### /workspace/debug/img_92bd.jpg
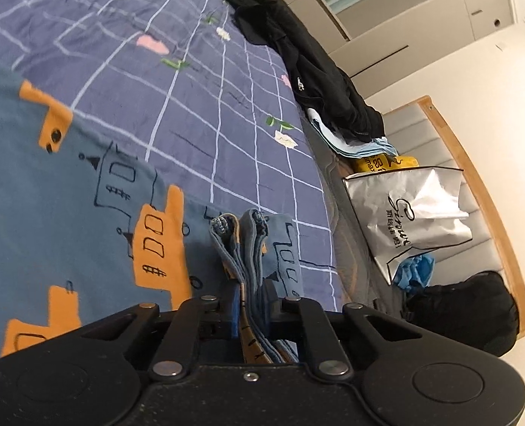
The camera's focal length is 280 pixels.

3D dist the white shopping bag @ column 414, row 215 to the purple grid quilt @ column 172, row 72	25.2 inches
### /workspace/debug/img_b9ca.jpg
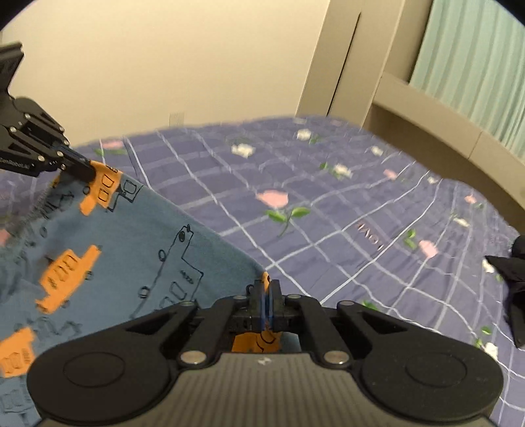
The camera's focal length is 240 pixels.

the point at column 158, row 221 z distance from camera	7.0 inches
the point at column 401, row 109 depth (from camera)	46.3 inches
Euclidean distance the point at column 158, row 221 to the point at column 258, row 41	57.5 inches
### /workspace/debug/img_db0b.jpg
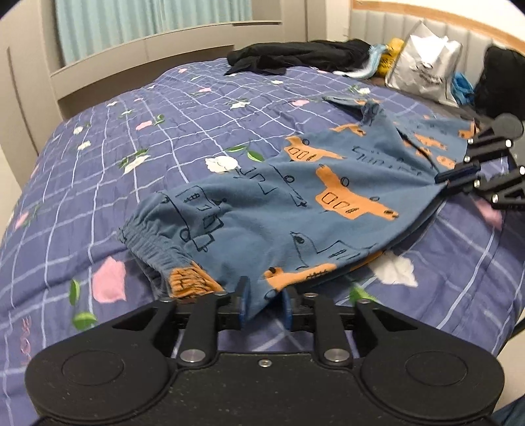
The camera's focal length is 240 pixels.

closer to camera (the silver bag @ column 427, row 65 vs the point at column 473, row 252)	The point at column 473, row 252
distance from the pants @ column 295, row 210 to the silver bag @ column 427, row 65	36.6 inches
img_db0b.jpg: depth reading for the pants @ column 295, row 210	9.0 inches
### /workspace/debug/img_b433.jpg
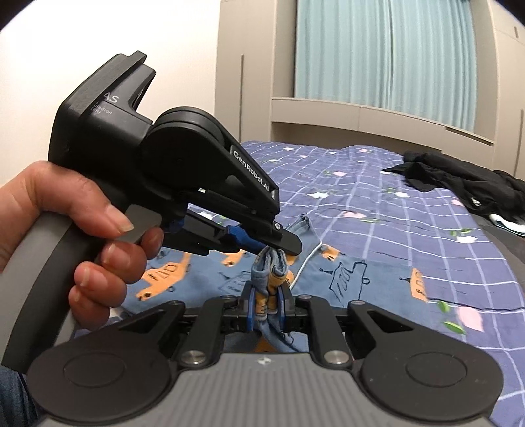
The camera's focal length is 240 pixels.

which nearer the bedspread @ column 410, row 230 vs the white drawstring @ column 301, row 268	The white drawstring
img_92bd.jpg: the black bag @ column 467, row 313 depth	26.4 inches
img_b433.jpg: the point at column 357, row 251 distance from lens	12.4 inches
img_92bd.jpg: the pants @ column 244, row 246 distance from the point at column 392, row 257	28.6 inches
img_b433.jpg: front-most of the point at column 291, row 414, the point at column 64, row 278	The point at column 291, row 414
